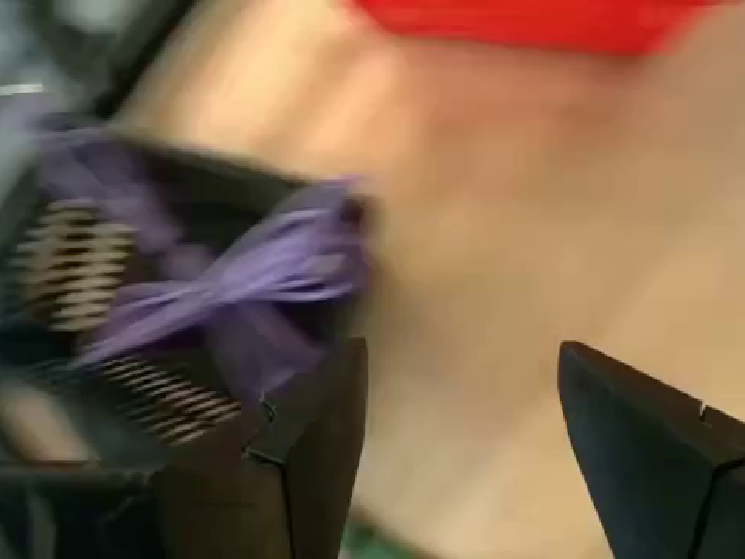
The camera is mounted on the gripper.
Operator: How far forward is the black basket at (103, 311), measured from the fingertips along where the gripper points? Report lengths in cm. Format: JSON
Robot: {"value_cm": 12.7}
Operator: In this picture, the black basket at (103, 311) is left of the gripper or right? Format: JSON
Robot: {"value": "left"}
